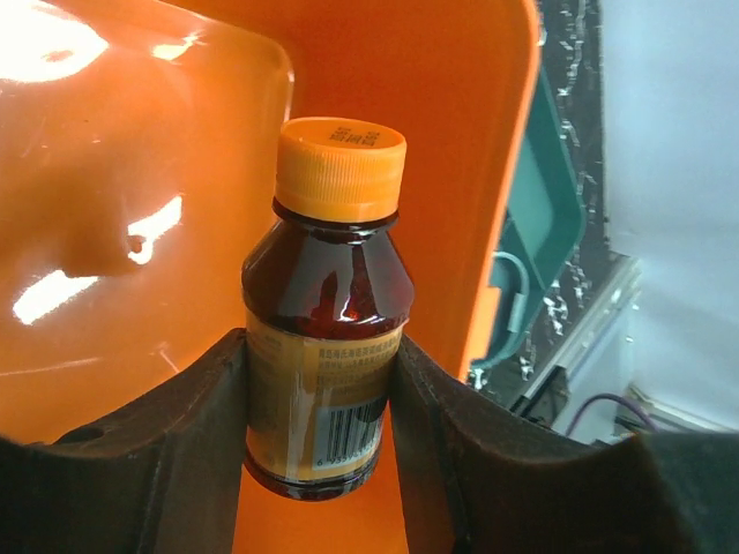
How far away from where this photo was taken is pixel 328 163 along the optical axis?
0.326ft

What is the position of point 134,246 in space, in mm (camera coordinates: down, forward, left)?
(-13, 210, 103)

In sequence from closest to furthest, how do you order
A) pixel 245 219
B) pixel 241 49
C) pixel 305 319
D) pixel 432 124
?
pixel 305 319
pixel 432 124
pixel 241 49
pixel 245 219

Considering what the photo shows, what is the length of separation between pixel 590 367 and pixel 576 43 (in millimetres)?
409

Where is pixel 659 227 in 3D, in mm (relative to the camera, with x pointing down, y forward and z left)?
(-58, 616, -341)

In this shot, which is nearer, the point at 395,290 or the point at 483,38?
the point at 395,290

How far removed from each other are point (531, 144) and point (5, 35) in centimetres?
36.2

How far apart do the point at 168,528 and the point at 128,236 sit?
171 mm

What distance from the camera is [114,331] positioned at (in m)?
0.213

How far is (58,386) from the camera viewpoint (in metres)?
0.201

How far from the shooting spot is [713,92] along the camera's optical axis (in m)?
0.484

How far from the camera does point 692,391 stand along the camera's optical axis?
751mm

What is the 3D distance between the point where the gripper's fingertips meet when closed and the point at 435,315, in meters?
0.071

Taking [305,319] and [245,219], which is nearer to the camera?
[305,319]

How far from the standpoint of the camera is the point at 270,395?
0.120 metres

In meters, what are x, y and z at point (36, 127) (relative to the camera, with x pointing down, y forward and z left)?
(-0.055, 0.172, 0.122)

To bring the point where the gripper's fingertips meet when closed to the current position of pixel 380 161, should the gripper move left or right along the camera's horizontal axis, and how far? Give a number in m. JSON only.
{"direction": "right", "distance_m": 0.017}

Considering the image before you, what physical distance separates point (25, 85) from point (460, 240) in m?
0.167

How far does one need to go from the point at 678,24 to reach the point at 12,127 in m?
0.530

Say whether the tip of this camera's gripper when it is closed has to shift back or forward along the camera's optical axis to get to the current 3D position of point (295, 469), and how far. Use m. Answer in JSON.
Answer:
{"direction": "back", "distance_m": 0.022}

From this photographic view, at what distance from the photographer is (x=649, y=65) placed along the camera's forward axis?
1.654 ft

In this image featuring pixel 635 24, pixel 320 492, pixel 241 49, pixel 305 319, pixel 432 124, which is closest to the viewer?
pixel 305 319

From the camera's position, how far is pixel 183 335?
239 mm

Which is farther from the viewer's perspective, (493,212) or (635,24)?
(635,24)

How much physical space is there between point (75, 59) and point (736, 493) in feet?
0.712

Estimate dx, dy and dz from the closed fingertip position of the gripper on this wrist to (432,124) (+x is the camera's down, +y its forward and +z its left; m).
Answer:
(-0.076, 0.042, -0.038)

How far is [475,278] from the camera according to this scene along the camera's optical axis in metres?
0.189
